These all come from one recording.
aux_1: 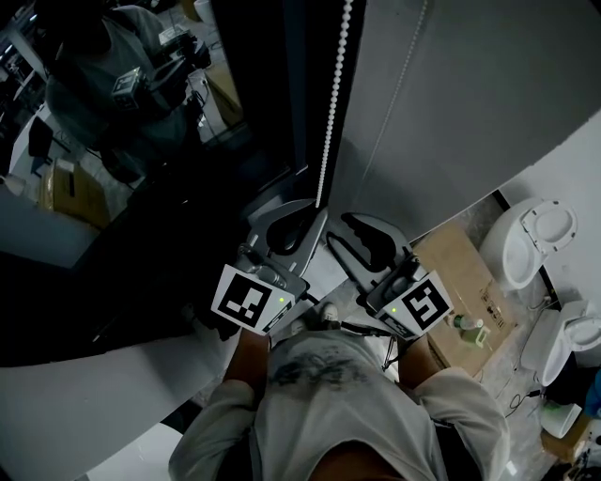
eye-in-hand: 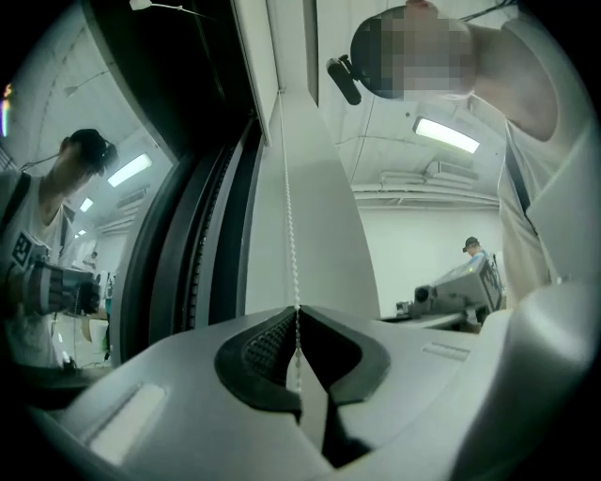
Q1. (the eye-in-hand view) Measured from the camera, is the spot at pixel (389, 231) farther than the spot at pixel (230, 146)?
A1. yes

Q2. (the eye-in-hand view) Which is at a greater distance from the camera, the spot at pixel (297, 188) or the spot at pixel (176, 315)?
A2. the spot at pixel (297, 188)

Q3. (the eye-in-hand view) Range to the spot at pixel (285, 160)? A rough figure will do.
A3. 354 mm

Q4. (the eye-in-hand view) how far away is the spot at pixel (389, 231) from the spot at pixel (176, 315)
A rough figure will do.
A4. 2351 mm

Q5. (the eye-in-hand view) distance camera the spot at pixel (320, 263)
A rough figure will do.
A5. 239 mm

